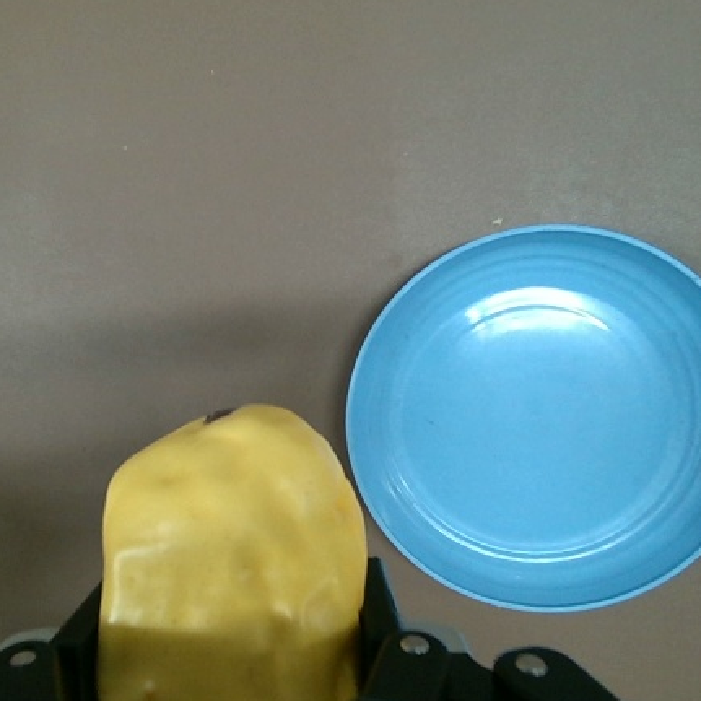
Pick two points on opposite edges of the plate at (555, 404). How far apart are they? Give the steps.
Real size: about 19.6 cm
Opposite edges: (554, 225), (554, 610)
Apparent size = 610 - 225 = 385 px
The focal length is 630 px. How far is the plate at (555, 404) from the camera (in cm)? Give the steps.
Distance = focal length * real size / apparent size = 630 * 19.6 / 385 = 32.1 cm
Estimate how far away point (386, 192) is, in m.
0.333
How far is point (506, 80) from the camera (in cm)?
31.6
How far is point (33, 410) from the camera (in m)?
0.386
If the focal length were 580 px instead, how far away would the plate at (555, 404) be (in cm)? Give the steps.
Distance = focal length * real size / apparent size = 580 * 19.6 / 385 = 29.5 cm
